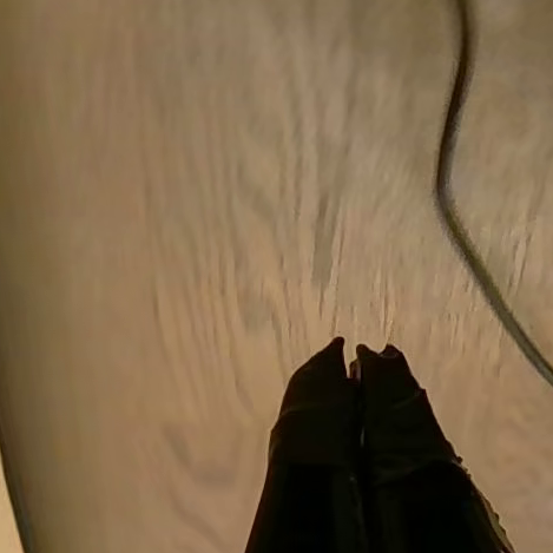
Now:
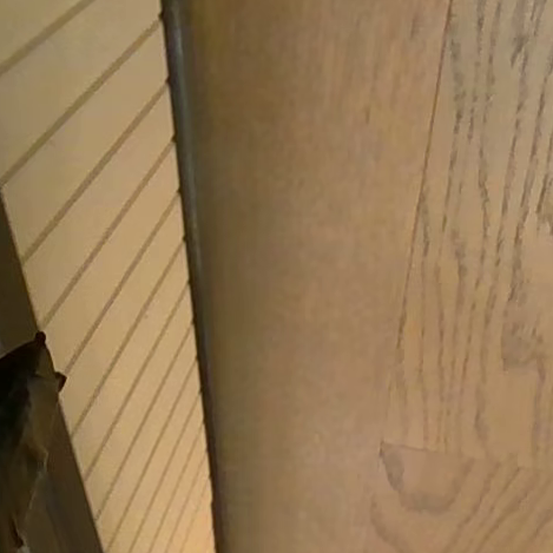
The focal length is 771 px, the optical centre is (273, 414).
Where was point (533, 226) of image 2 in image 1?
[239, 200]
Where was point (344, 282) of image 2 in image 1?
[100, 271]
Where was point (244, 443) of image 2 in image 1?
[41, 447]
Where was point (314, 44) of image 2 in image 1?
[35, 66]
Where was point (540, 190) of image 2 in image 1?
[237, 169]
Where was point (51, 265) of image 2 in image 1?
out of view
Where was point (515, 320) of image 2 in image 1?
[245, 285]
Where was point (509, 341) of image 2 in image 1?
[246, 305]
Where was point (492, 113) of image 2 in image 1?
[185, 110]
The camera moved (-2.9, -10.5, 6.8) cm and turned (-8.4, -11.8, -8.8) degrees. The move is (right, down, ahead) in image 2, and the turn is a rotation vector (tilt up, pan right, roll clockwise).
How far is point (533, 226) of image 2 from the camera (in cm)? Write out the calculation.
Same point in image 1: (239, 200)
Lens distortion: small
Without the rotation = (239, 200) rotated by (8.4, 11.8, 8.8) degrees = (446, 77)
Disparity in y = 77 − 226 = -149 px
Pixels from centre = 77 − 414 = -337 px
Depth = (focal length × move down − pixels from centre × move ahead) / disparity = (771 × (-10.5) − (-337) × 6.8) / (-149) = (-8095.5 − (-2291.6)) / (-149) = -5803.9 / (-149) = 39.0 cm
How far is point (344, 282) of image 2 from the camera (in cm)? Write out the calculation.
Same point in image 1: (100, 271)
Lens distortion: small
Without the rotation = (100, 271) rotated by (8.4, 11.8, 8.8) degrees = (291, 141)
Disparity in y = 141 − 282 = -141 px
Pixels from centre = 141 − 414 = -273 px
Depth = (focal length × move down − pixels from centre × move ahead) / disparity = (771 × (-10.5) − (-273) × 6.8) / (-141) = (-8095.5 − (-1856.4)) / (-141) = -6239.1 / (-141) = 44.2 cm
